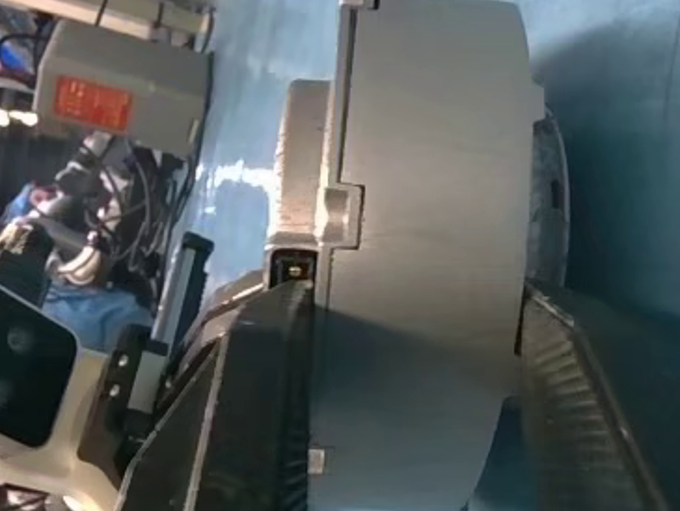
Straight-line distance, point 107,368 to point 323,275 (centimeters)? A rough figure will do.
15 cm

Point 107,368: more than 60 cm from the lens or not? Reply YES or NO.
NO

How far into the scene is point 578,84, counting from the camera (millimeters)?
134 mm

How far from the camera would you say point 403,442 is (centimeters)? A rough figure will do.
10 cm

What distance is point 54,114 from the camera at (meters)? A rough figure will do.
0.68 m

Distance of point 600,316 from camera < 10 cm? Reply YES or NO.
YES

